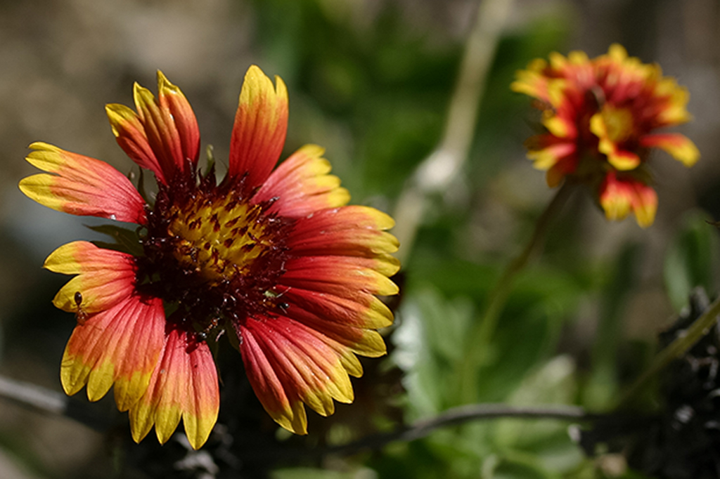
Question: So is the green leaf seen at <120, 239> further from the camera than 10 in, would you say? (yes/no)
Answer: No.

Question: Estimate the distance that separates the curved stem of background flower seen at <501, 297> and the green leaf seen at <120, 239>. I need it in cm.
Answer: It's about 8.0 cm.

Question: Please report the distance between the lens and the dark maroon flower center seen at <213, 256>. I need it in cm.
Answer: Around 15.0 cm.

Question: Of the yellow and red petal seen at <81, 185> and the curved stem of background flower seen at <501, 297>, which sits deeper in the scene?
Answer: The curved stem of background flower is further.

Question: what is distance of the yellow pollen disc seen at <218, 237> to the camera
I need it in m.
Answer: About 0.152 m from the camera.

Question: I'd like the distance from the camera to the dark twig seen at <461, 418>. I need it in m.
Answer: It's about 0.166 m away.

